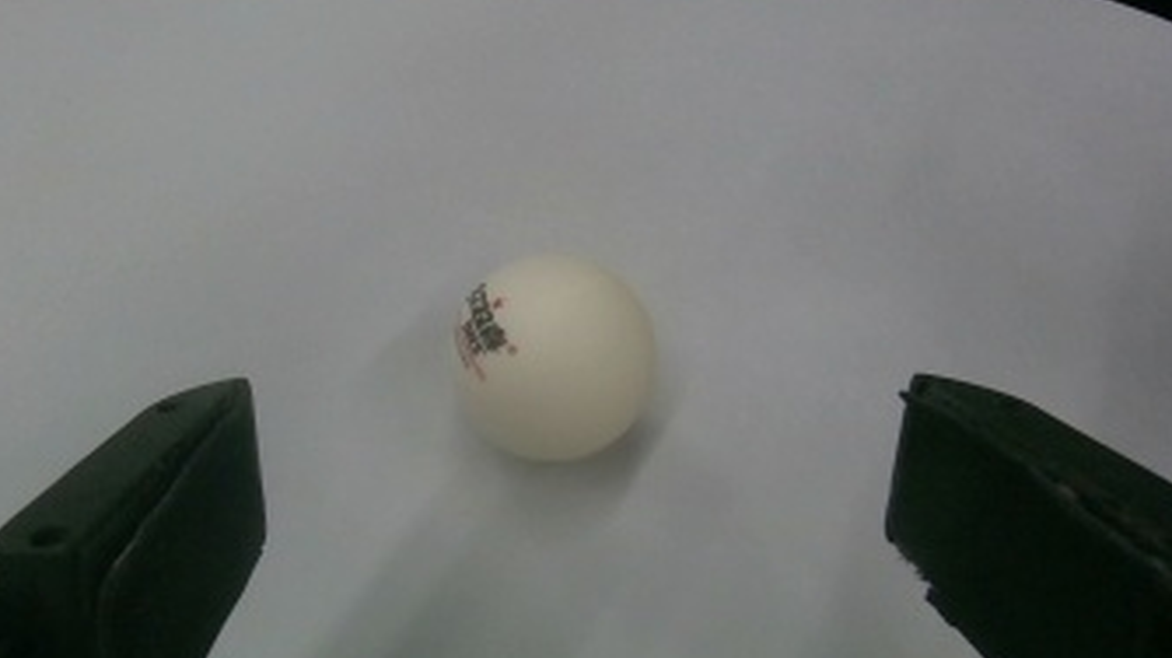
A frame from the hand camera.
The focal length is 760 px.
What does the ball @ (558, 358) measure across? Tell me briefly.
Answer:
The physical width of the ball @ (558, 358) comes out to 1.4 in.
